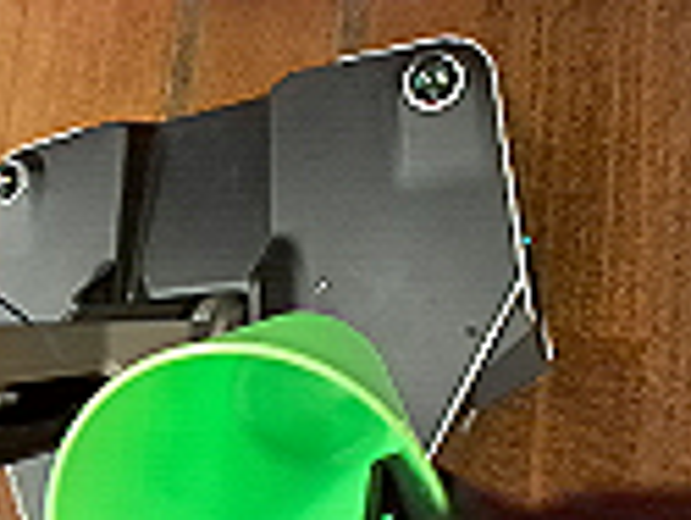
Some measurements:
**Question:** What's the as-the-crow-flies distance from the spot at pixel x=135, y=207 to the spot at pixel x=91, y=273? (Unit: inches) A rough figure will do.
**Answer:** About 4 in apart.

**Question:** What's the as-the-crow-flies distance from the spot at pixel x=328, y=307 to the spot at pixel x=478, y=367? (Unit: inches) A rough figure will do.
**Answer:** About 6 in apart.

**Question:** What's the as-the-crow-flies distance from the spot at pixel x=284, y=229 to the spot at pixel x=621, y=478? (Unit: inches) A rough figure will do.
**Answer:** About 20 in apart.

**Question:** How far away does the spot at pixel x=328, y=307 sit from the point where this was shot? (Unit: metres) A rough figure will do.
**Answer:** 0.48 m or so.

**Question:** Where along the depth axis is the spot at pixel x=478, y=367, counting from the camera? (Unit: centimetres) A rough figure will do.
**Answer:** 41 cm from the camera.

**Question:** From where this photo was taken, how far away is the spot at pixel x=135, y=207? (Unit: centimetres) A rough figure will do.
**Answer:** Somewhere near 57 cm.

